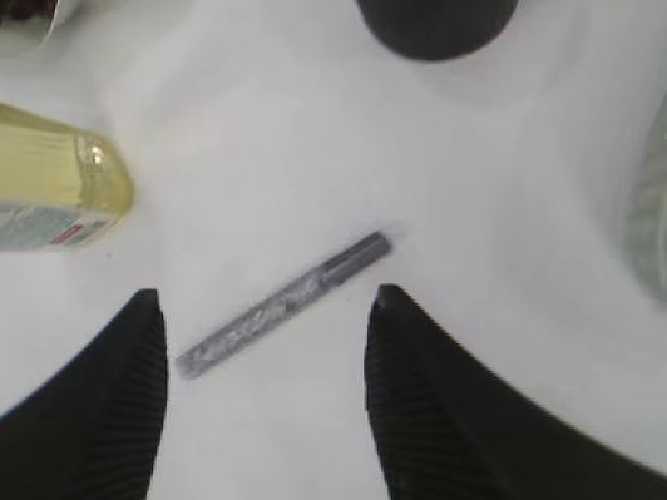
Q1. How far is the silver glue stick from my fingertips (centimeters)? Leave out the unit.
A1. 18.9

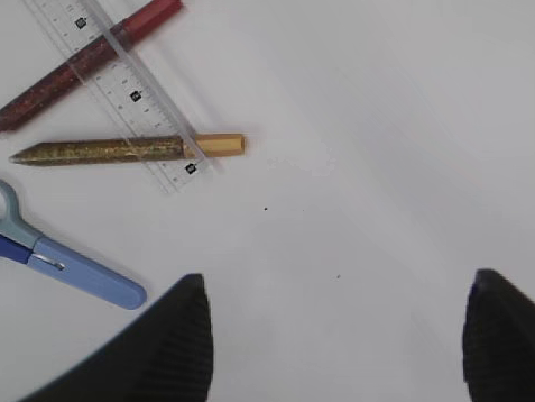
Q2. How far is the ruler at pixel 104,71 from my fingertips (centimeters)? Leave out the unit.
A2. 24.9

